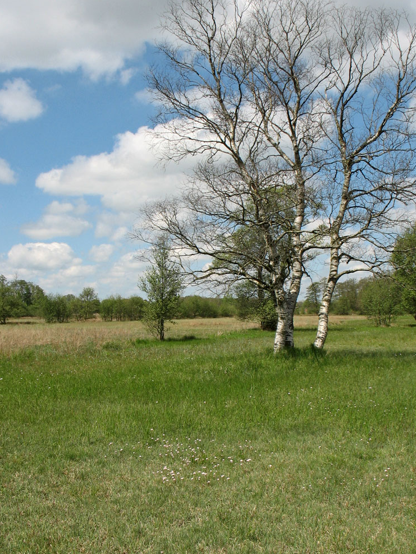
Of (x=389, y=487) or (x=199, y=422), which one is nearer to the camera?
(x=389, y=487)

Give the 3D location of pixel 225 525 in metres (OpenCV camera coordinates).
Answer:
(0.18, 2.46, 3.83)

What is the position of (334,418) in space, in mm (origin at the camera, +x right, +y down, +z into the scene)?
(2372, 2654, 7321)

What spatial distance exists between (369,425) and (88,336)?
2081 cm

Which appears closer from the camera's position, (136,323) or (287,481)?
(287,481)

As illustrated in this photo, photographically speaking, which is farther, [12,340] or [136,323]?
[136,323]

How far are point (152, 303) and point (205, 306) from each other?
41443 mm

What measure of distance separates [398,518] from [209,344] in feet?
63.1

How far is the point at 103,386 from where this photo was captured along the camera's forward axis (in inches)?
396

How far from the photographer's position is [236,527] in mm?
3750

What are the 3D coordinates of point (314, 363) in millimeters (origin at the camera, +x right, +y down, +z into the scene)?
(3235, 2621, 11918)

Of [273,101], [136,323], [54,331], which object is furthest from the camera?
[136,323]

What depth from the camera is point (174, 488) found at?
4707 millimetres

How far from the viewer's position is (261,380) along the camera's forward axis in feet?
33.5

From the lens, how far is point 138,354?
18121 mm

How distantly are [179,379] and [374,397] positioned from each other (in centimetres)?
489

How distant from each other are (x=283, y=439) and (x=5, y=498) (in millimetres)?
4077

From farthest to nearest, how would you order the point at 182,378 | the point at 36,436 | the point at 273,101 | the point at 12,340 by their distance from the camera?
1. the point at 12,340
2. the point at 273,101
3. the point at 182,378
4. the point at 36,436

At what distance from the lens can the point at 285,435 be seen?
21.9 feet

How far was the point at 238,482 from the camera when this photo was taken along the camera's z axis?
4.86 m

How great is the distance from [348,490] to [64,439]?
451 cm

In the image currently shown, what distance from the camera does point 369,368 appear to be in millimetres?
11579

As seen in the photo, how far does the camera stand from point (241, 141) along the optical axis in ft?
45.8
